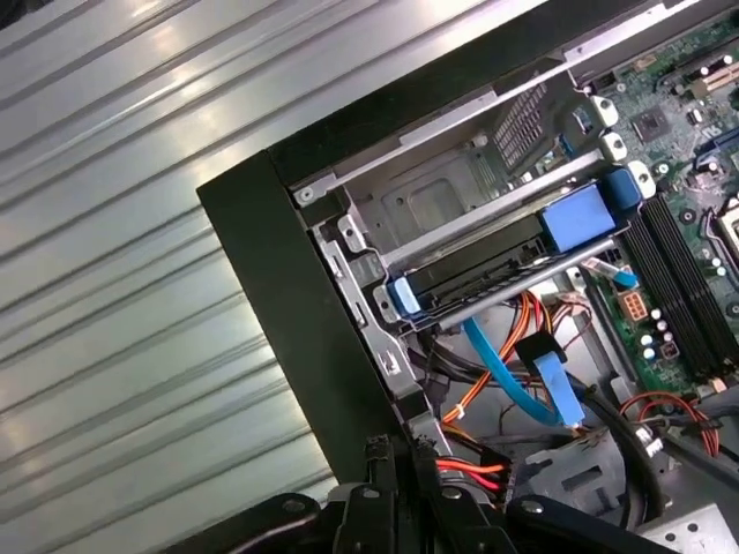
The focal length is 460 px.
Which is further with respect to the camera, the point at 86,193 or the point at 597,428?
the point at 86,193

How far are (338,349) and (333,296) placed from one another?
0.023m

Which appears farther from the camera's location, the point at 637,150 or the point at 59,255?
the point at 59,255

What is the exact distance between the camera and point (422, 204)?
0.363 m

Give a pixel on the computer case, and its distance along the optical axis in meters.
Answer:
(265, 266), 0.197 meters

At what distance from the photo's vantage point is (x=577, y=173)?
208mm

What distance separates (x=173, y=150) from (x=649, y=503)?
1.368 ft

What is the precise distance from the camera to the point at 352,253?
0.211 meters

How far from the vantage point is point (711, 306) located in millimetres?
328

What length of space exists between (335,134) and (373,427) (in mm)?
125

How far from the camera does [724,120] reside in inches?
13.14

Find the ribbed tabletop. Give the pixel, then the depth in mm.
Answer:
[139,231], 389 mm

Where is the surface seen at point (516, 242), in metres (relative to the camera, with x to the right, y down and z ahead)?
(0.067, -0.018, 0.208)

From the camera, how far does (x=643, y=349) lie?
337mm

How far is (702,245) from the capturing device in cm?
33.5

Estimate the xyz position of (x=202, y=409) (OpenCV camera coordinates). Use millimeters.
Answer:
(-141, 107, 385)

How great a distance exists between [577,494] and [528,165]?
219 mm

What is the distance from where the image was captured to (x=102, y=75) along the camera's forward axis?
0.388 m

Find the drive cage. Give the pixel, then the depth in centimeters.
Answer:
(439,197), 36.3 centimeters

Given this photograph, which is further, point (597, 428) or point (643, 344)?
point (643, 344)
